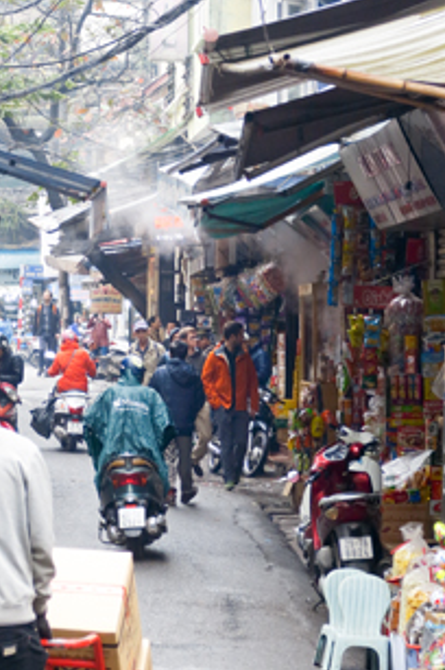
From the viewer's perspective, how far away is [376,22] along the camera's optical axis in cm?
673

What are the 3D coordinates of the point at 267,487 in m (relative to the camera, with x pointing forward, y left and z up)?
(18.19, -0.57, -1.96)

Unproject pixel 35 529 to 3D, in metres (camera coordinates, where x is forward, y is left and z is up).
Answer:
(4.97, 0.66, -0.69)

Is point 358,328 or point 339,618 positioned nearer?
point 339,618

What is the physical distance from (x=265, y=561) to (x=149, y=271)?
19.9 meters

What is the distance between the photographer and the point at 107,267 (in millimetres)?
31742

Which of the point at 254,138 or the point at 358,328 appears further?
the point at 358,328

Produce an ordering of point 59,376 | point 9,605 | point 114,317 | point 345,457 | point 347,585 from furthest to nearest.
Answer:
point 114,317 → point 59,376 → point 345,457 → point 347,585 → point 9,605

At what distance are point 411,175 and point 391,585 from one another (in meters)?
3.25

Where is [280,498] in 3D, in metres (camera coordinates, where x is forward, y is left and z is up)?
(17.11, -0.69, -1.97)

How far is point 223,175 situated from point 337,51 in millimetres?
9332

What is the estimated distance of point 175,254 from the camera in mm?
30632

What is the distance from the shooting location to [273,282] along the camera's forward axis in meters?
18.8

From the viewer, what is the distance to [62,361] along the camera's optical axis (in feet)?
69.2

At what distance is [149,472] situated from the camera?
12.6 meters

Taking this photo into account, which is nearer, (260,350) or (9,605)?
(9,605)

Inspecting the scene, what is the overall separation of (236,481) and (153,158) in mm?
12016

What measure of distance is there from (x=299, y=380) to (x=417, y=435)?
7.01 m

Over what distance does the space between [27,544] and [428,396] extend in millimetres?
7429

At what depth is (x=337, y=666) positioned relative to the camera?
8632 millimetres

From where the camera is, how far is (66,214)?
93.4 ft

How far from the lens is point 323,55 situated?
611 cm

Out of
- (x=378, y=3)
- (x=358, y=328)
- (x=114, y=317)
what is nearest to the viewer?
(x=378, y=3)
